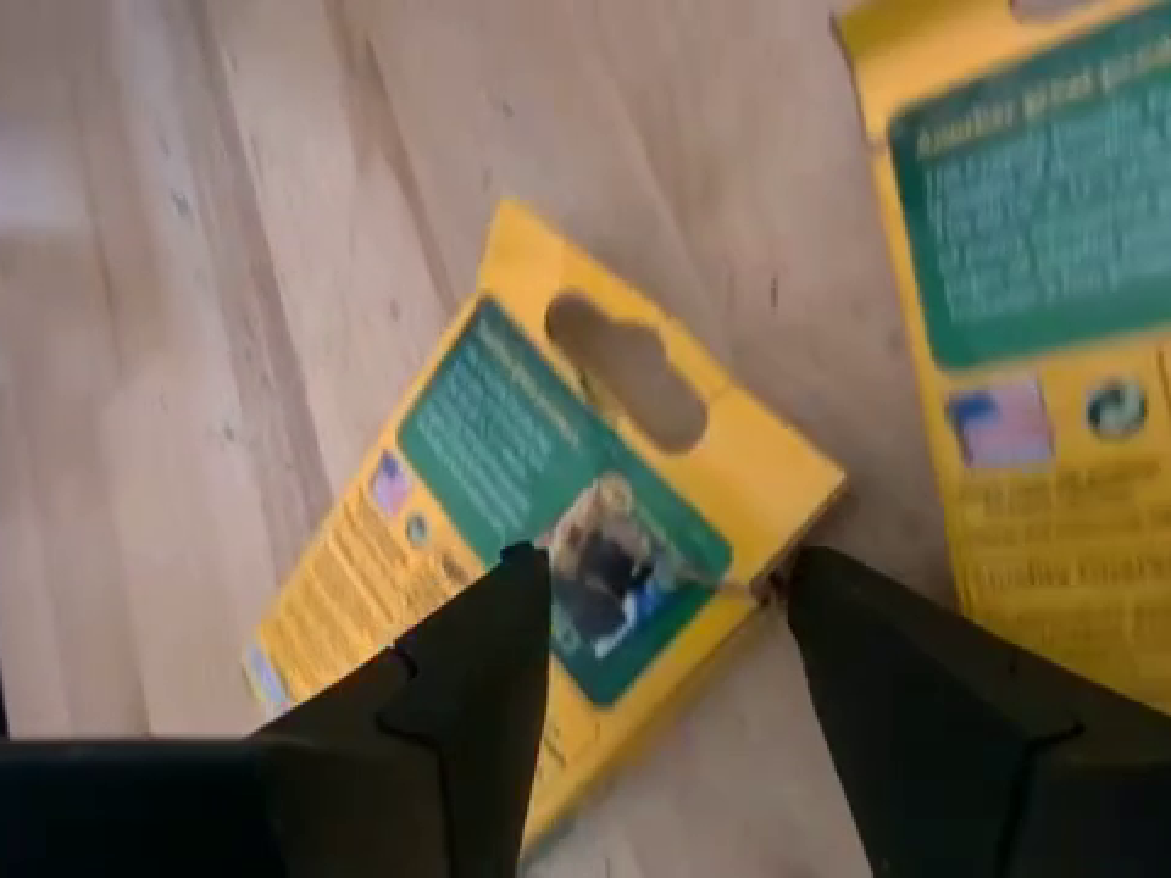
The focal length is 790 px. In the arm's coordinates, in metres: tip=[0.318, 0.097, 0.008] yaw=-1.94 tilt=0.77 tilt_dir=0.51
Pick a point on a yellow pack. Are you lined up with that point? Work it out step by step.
Yellow pack: pixel (1120, 145)
Where the gripper would land, going straight down: (673, 577)
Offset right in the picture ≈ 0.054 m
Offset up in the picture ≈ 0.048 m
Picture right, in the arm's axes = (cos(yaw), sin(yaw)) = (cos(-1.94), sin(-1.94)) = (-0.361, -0.933)
Picture up, in the arm's axes = (-sin(yaw), cos(yaw)) = (0.933, -0.361)
Move = offset right × picture right + offset up × picture up = 0.054 × (-0.361, -0.933) + 0.048 × (0.933, -0.361) = (0.025, -0.068) m
Goal = tip + move = (0.318, 0.097) + (0.025, -0.068) = (0.343, 0.029) m
Distance to move = √(0.025² + (-0.068)²) = 0.072 m
Lined up (within 0.02 m)? 0.072 ≥ 0.02, so no
